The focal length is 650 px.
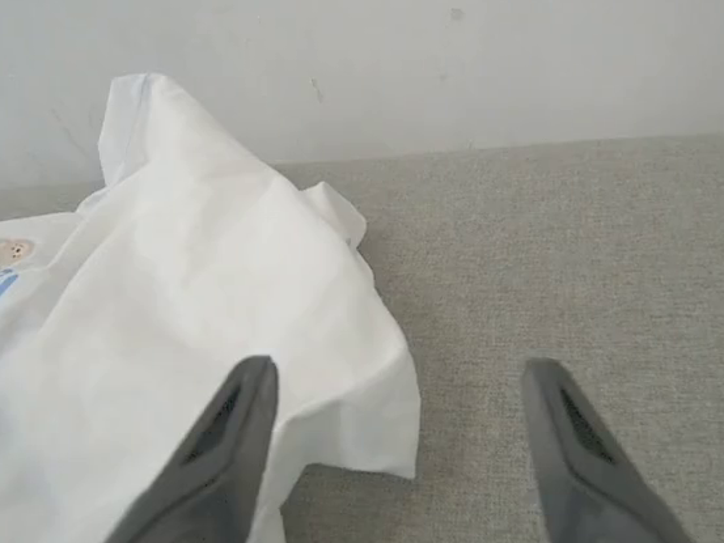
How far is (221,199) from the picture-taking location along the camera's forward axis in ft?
0.972

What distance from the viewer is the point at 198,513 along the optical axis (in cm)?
7.9

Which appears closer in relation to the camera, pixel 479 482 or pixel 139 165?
pixel 479 482

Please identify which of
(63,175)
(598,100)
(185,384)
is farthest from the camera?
(63,175)

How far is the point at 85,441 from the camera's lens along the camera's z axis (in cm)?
22.2

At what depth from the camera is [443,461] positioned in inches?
8.91

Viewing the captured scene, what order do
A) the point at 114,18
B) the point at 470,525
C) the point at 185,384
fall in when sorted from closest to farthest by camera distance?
the point at 470,525 → the point at 185,384 → the point at 114,18

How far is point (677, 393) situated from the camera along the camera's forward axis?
0.226 meters

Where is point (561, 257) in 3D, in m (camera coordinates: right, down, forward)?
(0.094, -0.007, 0.300)

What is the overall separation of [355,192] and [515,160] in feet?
0.332

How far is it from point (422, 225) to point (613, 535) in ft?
0.906

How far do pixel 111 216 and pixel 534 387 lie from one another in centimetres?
26.9

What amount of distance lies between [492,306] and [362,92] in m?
0.315

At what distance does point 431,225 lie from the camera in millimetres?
343

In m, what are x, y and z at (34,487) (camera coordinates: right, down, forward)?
(-0.110, 0.073, 0.222)

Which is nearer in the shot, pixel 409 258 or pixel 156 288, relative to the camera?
pixel 156 288

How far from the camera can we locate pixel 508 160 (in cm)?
40.0

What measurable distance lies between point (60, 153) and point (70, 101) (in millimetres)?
69

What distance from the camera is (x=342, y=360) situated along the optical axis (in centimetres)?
20.4

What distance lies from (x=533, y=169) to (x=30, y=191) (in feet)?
1.259

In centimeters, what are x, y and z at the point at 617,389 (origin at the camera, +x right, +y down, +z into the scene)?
(9.5, 4.4, 23.3)

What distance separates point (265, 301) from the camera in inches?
9.57

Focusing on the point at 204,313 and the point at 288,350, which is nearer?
the point at 288,350
